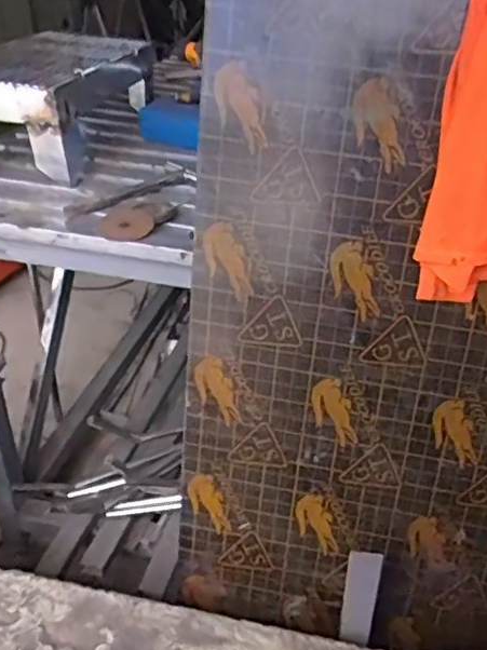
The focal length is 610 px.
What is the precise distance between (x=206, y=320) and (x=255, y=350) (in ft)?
0.266

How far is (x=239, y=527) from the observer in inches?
38.93

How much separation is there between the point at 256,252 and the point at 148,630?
22.88 inches

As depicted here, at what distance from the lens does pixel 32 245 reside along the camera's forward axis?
0.926m

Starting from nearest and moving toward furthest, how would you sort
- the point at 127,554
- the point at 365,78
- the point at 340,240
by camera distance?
1. the point at 365,78
2. the point at 340,240
3. the point at 127,554

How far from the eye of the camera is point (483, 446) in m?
0.842

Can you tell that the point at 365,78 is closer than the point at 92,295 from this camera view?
Yes

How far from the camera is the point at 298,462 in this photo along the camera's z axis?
0.924m

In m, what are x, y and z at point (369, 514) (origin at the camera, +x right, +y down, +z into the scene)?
(0.193, 0.288, 0.924)

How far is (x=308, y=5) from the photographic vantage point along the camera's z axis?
69.6 cm

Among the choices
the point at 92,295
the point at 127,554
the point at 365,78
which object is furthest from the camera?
the point at 92,295

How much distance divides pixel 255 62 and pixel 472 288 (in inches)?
15.24

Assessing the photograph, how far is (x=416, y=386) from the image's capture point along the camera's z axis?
2.734ft

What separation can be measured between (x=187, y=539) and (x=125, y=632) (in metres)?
0.163

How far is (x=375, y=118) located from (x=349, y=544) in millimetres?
633

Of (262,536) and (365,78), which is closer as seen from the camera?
(365,78)

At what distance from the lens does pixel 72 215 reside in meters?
0.937

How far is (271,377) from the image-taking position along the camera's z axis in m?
0.880

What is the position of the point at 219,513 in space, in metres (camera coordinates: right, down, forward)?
(-0.036, 0.300, 0.989)

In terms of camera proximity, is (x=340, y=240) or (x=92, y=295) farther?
(x=92, y=295)

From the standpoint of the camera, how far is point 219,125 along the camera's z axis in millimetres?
770

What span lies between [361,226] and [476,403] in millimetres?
293

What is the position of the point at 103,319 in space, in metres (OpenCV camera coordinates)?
(-0.478, -0.021, 2.148)
